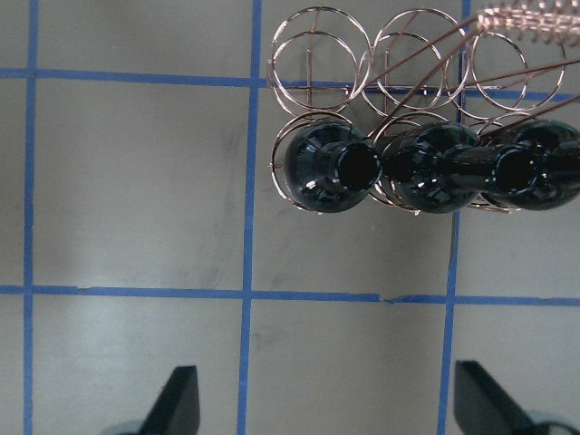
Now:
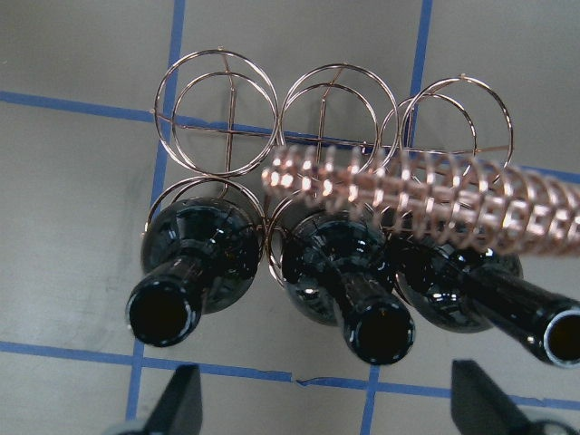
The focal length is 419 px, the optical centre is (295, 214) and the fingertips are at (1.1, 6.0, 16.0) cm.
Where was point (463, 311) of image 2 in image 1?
[547, 187]
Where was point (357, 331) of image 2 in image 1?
[500, 167]
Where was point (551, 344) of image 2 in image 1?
out of view
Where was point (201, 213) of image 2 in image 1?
[326, 129]
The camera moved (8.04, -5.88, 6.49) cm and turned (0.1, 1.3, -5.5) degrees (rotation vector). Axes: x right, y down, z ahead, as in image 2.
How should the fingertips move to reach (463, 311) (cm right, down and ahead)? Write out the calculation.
Match in image 1: (547, 187)
Lens distortion: small
Without the rotation = (547, 187) rotated by (-0.1, -1.3, 5.5) degrees = (536, 212)
Disparity in y = 212 − 311 = -99 px
Pixels from centre = 212 − 214 = -2 px
Depth = (focal length × move down − pixels from centre × move ahead) / disparity = (419 × (-5.88) − (-2) × 6.49) / (-99) = (-2463.72 − (-12.98)) / (-99) = -2450.74 / (-99) = 24.8 cm
Right of the camera = (x − centre x) × depth / focal length = (463 − 295) × 24.8 / 419 = 9.9 cm
Down from the camera = (y − centre y) × depth / focal length = (311 − 214) × 24.8 / 419 = 5.7 cm
Offset = (right, down, depth) − fingertips = (9.9, 5.7, 24.8) − (1.1, 6.0, 16.0) = (8.8, -0.3, 8.8) cm
Between the fingers? no
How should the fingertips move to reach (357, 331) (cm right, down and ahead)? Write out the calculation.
Match in image 1: (500, 167)
Lens distortion: small
Without the rotation = (500, 167) rotated by (-0.1, -1.3, 5.5) degrees = (492, 187)
Disparity in y = 187 − 331 = -144 px
Pixels from centre = 187 − 214 = -27 px
Depth = (focal length × move down − pixels from centre × move ahead) / disparity = (419 × (-5.88) − (-27) × 6.49) / (-144) = (-2463.72 − (-175.23)) / (-144) = -2288.49 / (-144) = 15.9 cm
Right of the camera = (x − centre x) × depth / focal length = (357 − 295) × 15.9 / 419 = 2.4 cm
Down from the camera = (y − centre y) × depth / focal length = (331 − 214) × 15.9 / 419 = 4.4 cm
Offset = (right, down, depth) − fingertips = (2.4, 4.4, 15.9) − (1.1, 6.0, 16.0) = (1.3, -1.6, -0.1) cm
Between the fingers? maybe
